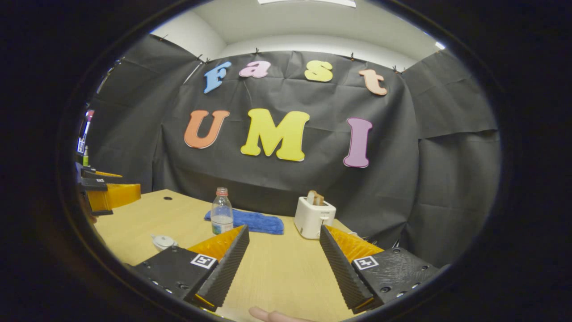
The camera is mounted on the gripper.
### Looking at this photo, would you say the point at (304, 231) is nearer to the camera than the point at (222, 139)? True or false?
true

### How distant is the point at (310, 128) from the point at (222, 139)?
52.6 cm

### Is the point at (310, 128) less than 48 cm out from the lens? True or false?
false

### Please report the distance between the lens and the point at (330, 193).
73.1 cm

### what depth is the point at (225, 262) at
7.1 cm

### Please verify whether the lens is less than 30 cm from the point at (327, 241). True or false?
true

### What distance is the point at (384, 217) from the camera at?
60.4 cm

